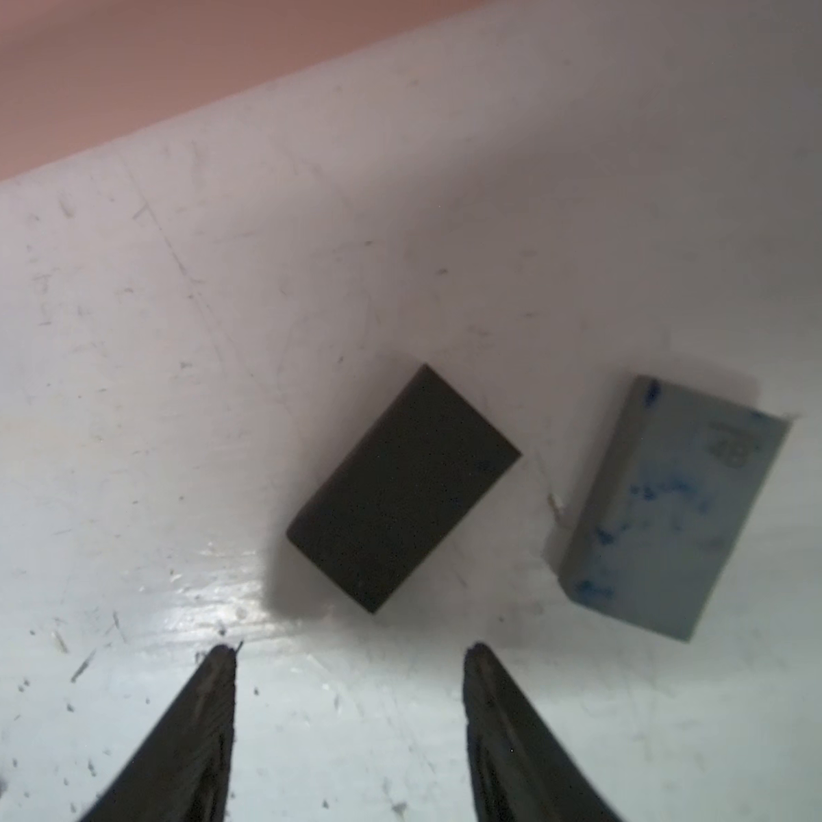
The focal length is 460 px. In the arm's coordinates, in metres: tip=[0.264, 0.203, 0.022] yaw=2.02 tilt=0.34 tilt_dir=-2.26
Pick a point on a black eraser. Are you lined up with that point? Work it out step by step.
Black eraser: at (403, 491)
Going straight down, the gripper lands at: (361, 626)
Gap right in the image: about 0.010 m
Gap up in the image: about 0.034 m
Image right, in the arm's axes = (cos(yaw), sin(yaw)) = (cos(2.02), sin(2.02)) = (-0.434, 0.901)
Image up, in the arm's axes = (-sin(yaw), cos(yaw)) = (-0.901, -0.434)
Move = gap right * image right + gap up * image up = 0.010 * (-0.434, 0.901) + 0.034 * (-0.901, -0.434) = (-0.035, -0.006) m
New position = tip + move = (0.264, 0.203) + (-0.035, -0.006) = (0.229, 0.197) m
Length of the move = sqrt((-0.035)^2 + (-0.006)^2) = 0.036 m
Lined up (within 0.02 m)? 0.036 >= 0.02, so no
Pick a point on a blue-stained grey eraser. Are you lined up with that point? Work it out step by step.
Blue-stained grey eraser: at (670, 505)
Going straight down, the gripper lands at: (361, 626)
Gap right in the image: about 0.061 m
Gap up in the image: about 0.034 m
Image right, in the arm's axes = (cos(yaw), sin(yaw)) = (cos(2.02), sin(2.02)) = (-0.434, 0.901)
Image up, in the arm's axes = (-sin(yaw), cos(yaw)) = (-0.901, -0.434)
Move = gap right * image right + gap up * image up = 0.061 * (-0.434, 0.901) + 0.034 * (-0.901, -0.434) = (-0.057, 0.040) m
New position = tip + move = (0.264, 0.203) + (-0.057, 0.040) = (0.207, 0.243) m
Length of the move = sqrt((-0.057)^2 + 0.040^2) = 0.070 m
Lined up (within 0.02 m)? 0.070 >= 0.02, so no
